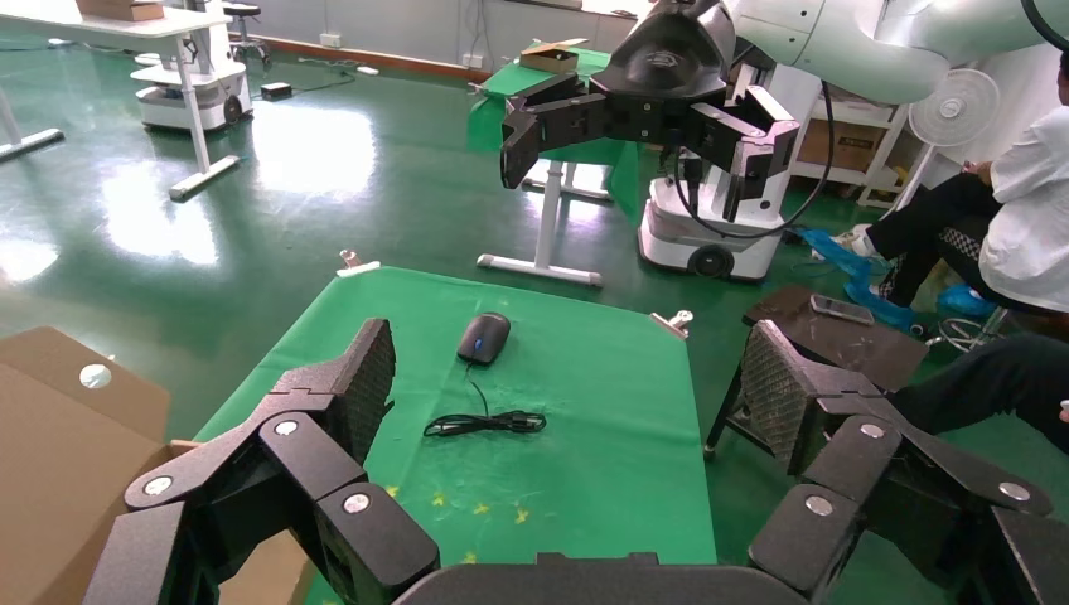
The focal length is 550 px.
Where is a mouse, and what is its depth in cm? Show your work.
Location: (484, 339)
Edge pixels: (465, 330), (503, 346)
Size in the image = sqrt((503 - 465)^2 + (346 - 330)^2) = 41 px
Actual size ≈ 6.0 cm
Depth = focal length * actual size / size in the image = 550 * 6.0 / 41 = 80.5 cm
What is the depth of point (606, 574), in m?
0.071
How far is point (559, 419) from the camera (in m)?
0.697
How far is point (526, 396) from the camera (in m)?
0.725
